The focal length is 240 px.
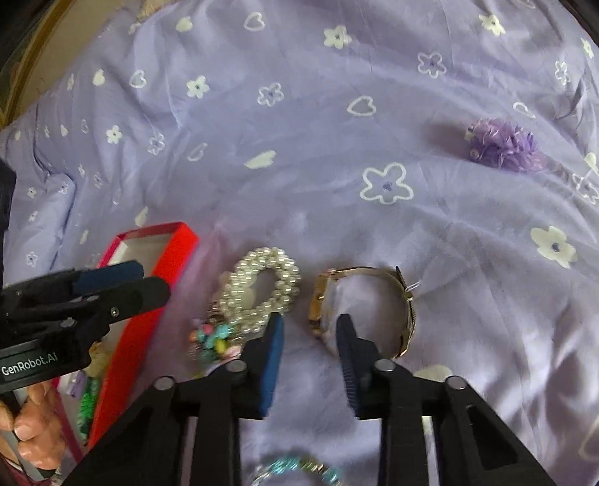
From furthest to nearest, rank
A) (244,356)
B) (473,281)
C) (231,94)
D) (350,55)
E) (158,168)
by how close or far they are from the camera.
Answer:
(158,168), (231,94), (350,55), (473,281), (244,356)

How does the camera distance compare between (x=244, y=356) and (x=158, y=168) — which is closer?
(x=244, y=356)

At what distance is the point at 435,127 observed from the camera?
8.27 inches

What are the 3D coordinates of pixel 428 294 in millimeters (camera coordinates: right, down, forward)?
(73, 28, 121)

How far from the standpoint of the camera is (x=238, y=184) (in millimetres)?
247

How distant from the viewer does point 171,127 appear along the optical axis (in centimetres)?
37.1

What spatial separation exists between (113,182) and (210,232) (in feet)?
1.338

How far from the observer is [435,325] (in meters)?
0.110

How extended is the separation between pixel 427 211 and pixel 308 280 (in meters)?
0.095

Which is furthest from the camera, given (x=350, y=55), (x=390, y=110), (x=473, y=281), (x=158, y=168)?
(x=158, y=168)

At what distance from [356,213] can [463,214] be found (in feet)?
0.258

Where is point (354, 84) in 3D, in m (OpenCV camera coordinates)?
(0.073, -0.222, 0.279)

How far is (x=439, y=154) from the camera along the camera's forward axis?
185 millimetres

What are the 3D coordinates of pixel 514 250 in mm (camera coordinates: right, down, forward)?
(132, 2, 106)

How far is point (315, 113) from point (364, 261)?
0.738 ft

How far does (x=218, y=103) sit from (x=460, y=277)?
1.345ft

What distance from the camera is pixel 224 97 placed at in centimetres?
33.9

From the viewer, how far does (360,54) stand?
265 mm

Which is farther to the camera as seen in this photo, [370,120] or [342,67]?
[342,67]

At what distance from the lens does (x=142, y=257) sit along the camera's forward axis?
262 mm

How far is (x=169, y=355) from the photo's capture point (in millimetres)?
158

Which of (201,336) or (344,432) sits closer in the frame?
(344,432)

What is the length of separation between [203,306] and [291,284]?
8.0 centimetres
